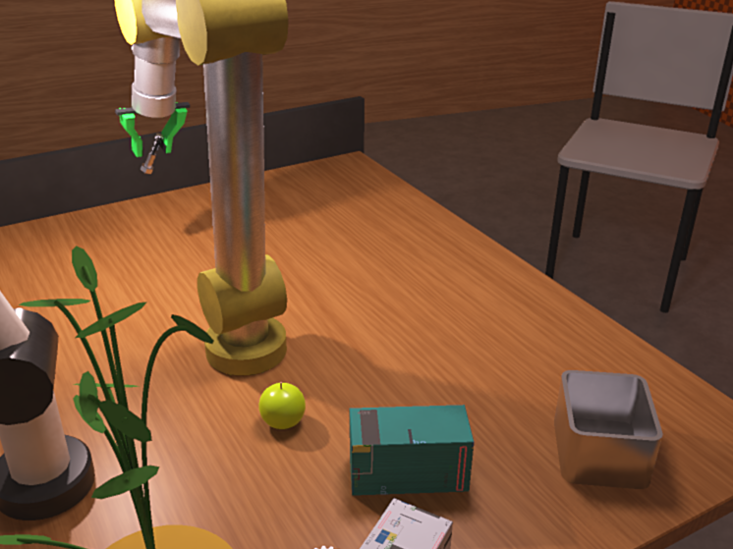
### What distance is the spot at (345, 405) from the camera at?
The range from the camera to the spot at (345, 405) is 1088 millimeters.

### The box located at (410, 450) vs the bin located at (608, 414): is the first one farther from the camera?
no

### Camera distance of the spot at (116, 465)?
The scene depth at the spot at (116, 465) is 986 millimeters.

### Hey, which is nearer the camera, the spot at (198, 314) or the spot at (212, 301)?
Between the spot at (198, 314) and the spot at (212, 301), the lens is nearest to the spot at (212, 301).

### The spot at (388, 396) vs the spot at (384, 544): is the first one nearer the camera?
no

### Find the depth of the spot at (563, 280).
The z-distance from the camera to the spot at (563, 280) is 2788 millimeters.

### Please give distance of the bin located at (608, 414) from the box located at (410, 450).
A string stretched from the bin located at (608, 414) to the box located at (410, 450) would measure 300 millimeters.

### If you stretched a string from the spot at (345, 405) straight to the spot at (384, 544), how long would it be?
The distance of the spot at (345, 405) from the spot at (384, 544) is about 314 millimeters.

